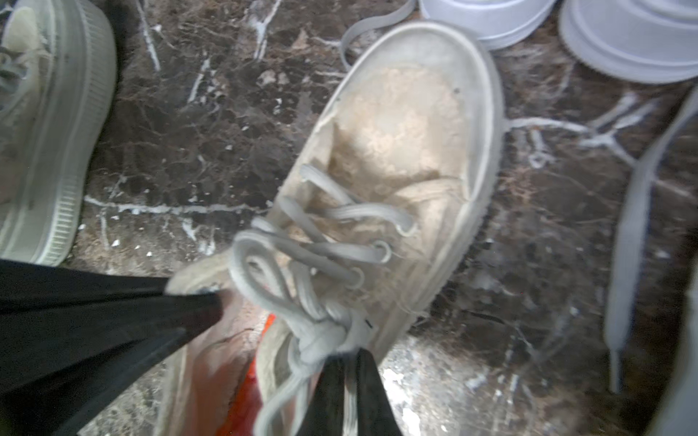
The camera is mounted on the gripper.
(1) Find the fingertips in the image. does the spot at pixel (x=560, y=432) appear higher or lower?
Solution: Lower
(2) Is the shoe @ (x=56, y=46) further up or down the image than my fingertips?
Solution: Up
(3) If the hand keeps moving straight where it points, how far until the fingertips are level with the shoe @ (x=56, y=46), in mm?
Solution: 183 millimeters
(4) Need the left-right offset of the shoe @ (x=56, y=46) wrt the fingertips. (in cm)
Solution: Left 24.6 centimeters
